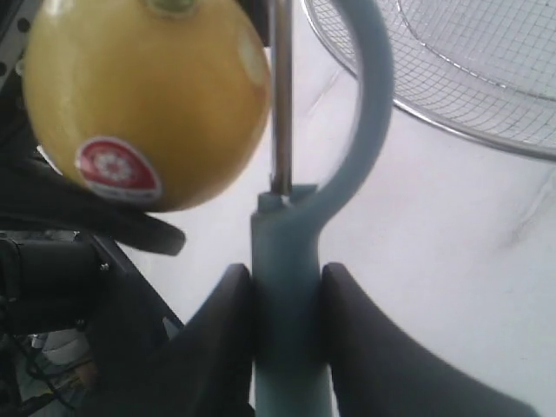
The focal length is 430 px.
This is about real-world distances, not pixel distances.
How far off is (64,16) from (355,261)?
0.875 feet

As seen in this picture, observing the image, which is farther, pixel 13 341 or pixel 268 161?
pixel 13 341

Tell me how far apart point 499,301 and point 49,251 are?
0.407 meters

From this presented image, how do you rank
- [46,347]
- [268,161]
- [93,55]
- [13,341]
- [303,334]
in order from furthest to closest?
1. [46,347]
2. [13,341]
3. [268,161]
4. [303,334]
5. [93,55]

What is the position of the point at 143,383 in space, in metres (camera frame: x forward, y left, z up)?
(0.066, 0.020, -0.030)

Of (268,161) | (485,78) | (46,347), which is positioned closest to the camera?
(485,78)

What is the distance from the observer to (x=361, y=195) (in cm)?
31.9

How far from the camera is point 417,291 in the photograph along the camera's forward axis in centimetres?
28.6

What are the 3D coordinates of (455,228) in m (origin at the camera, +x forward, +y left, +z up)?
(0.278, -0.116, -0.025)

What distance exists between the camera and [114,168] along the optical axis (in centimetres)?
8.7

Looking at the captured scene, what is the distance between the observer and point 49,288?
430mm

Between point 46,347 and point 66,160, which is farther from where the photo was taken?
point 46,347

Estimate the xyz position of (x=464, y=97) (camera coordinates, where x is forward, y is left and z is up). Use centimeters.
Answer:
(28.6, -12.4, 6.1)

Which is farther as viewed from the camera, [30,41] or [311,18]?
[311,18]

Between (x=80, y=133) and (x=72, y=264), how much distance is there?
0.414 metres

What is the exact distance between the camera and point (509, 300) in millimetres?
256

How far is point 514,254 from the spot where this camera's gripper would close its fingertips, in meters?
0.196

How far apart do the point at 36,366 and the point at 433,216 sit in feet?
1.463

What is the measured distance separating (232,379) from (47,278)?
15.80 inches

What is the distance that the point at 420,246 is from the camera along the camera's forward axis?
0.951 ft

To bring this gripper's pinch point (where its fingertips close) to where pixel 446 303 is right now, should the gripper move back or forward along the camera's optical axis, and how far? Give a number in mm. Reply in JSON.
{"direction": "forward", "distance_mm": 155}

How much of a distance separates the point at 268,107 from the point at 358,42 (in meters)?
0.025

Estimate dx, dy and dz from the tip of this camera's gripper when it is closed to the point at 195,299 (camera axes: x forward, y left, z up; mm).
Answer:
(280, 78, -68)

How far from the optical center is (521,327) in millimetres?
250

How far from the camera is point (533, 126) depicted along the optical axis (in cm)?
26.0

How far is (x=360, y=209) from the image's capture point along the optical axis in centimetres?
31.8

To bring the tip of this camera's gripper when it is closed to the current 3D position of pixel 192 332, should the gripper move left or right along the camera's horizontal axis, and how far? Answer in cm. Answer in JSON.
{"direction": "left", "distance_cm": 1.8}
